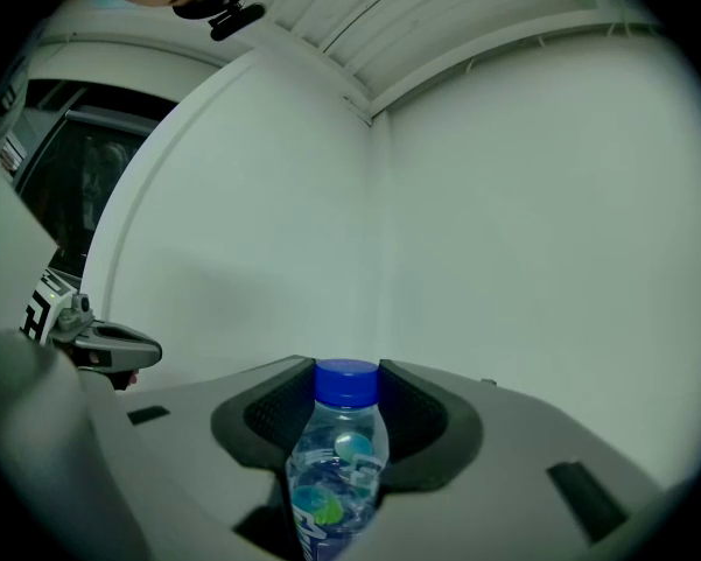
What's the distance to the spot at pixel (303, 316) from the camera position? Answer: Close to 66 cm.
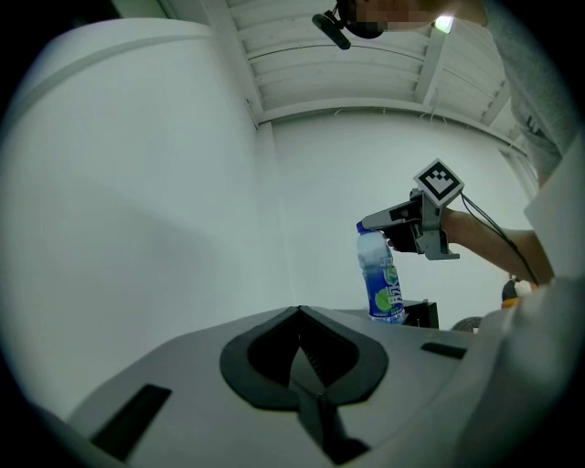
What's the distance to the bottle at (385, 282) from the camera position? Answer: Close to 22 cm.
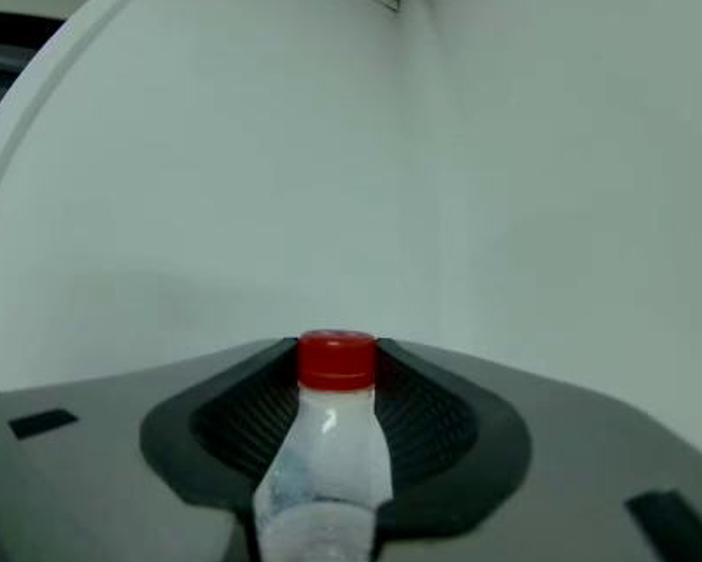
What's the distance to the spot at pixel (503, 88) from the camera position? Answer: Close to 45 cm.
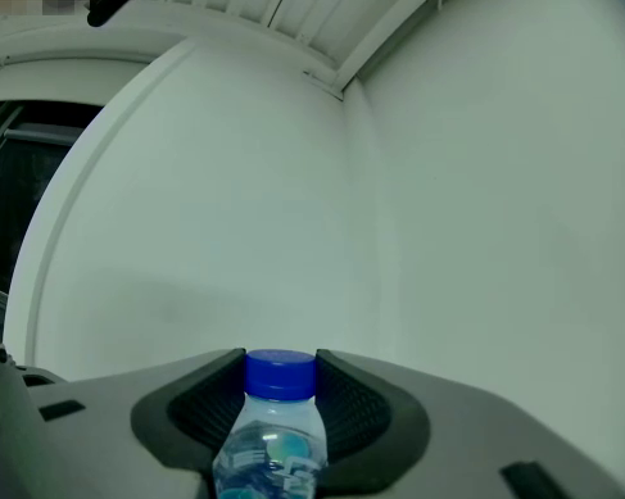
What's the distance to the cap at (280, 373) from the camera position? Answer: Close to 8 cm.
